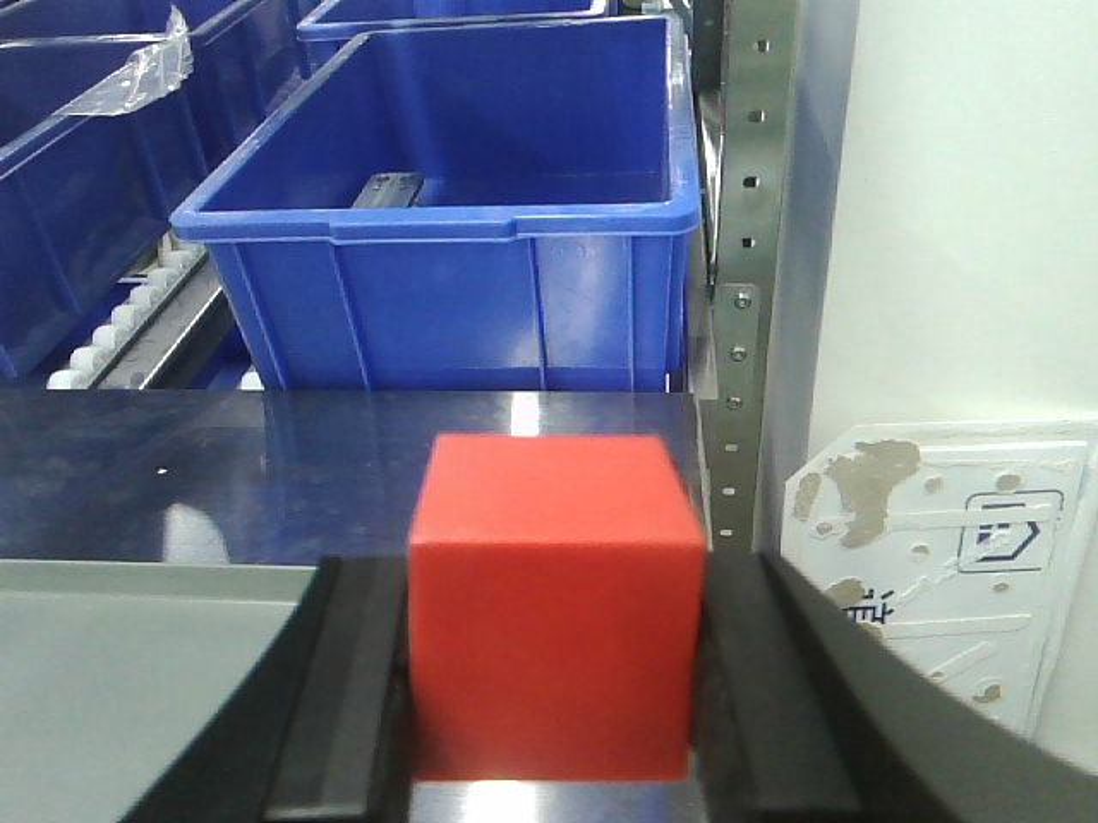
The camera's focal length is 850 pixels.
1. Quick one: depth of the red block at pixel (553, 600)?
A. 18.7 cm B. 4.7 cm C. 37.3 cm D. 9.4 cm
D
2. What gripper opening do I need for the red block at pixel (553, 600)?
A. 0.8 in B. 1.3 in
B
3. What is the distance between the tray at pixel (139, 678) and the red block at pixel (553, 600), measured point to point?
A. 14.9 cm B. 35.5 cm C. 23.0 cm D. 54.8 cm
B
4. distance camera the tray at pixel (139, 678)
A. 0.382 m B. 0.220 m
A
